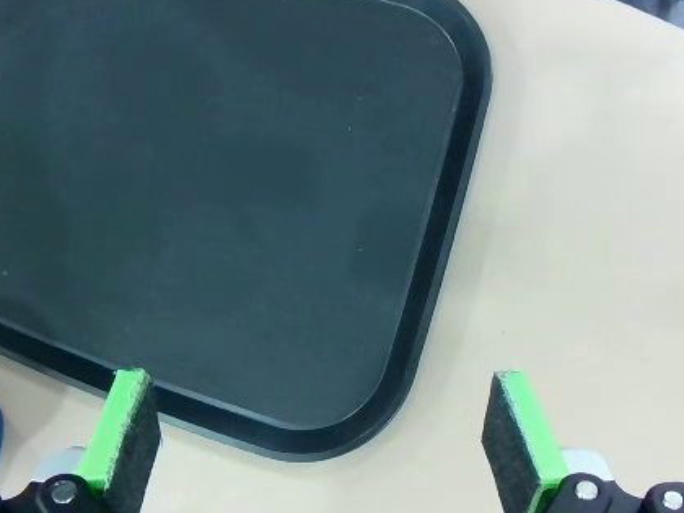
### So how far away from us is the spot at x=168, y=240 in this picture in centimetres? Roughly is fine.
about 31 centimeters

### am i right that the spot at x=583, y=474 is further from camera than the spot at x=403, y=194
no

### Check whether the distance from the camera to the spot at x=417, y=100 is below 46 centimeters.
yes

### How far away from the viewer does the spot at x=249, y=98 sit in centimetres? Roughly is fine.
about 31 centimeters

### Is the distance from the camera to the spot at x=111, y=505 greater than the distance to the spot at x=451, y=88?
no

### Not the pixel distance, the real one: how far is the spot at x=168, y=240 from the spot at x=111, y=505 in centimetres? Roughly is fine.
about 22 centimeters

